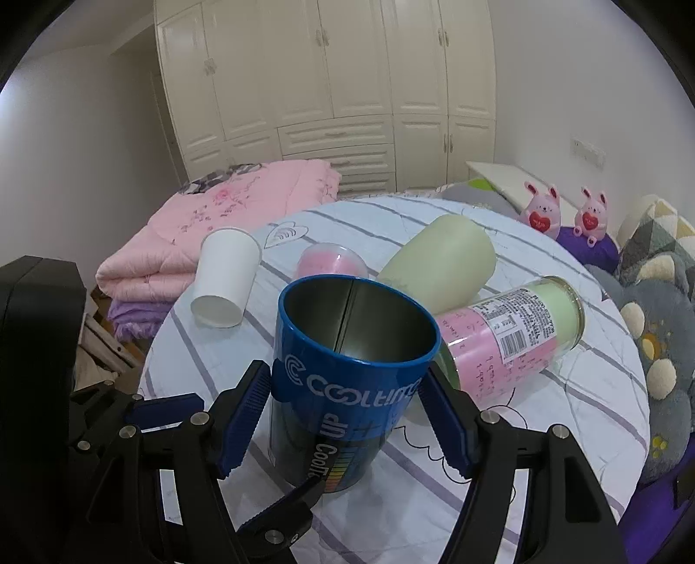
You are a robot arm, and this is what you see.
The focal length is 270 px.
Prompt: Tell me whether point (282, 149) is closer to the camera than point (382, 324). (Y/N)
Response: N

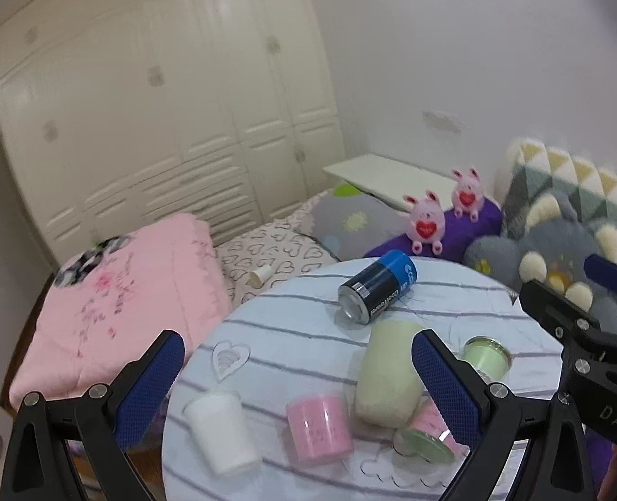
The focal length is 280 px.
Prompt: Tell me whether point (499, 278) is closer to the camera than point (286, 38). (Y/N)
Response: Y

